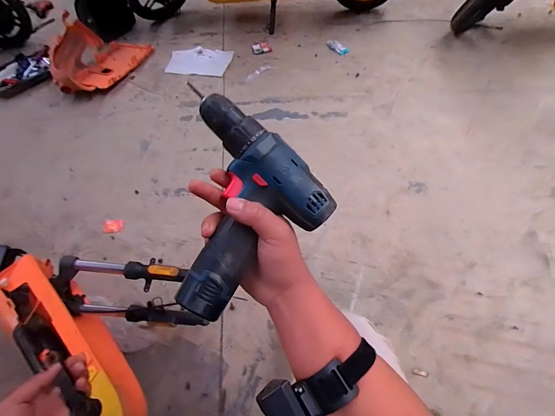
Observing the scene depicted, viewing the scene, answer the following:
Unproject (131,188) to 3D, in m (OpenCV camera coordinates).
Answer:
(-0.511, -0.067, 1.113)

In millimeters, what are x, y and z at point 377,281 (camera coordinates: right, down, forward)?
(304, 223, 968)

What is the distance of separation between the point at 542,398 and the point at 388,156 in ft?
2.80

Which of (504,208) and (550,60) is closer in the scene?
(504,208)

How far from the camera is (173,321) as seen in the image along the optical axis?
831 millimetres

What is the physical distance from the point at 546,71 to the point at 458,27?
489mm

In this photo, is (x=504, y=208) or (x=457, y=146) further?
(x=457, y=146)

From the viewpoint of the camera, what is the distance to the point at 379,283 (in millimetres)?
964

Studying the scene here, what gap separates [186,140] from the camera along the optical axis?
1.30 metres

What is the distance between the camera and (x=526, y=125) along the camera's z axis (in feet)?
4.32

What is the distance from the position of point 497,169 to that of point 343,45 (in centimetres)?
100.7

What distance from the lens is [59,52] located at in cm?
135.2

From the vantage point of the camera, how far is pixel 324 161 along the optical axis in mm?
1210

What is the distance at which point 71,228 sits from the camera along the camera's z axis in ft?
3.16

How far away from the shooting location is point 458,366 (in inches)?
32.47

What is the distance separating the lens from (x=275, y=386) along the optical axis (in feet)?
1.01

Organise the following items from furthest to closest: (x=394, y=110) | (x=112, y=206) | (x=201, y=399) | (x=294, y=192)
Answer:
1. (x=394, y=110)
2. (x=112, y=206)
3. (x=201, y=399)
4. (x=294, y=192)

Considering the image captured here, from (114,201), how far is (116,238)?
5.29 inches

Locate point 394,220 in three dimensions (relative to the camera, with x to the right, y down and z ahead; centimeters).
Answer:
(40.3, 4.3, 109.6)

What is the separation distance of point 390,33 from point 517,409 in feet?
5.89

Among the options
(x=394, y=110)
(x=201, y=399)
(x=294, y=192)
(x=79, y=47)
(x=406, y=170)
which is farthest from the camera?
(x=79, y=47)

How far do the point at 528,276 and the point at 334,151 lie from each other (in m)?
0.74

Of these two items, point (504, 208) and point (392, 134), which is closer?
point (504, 208)
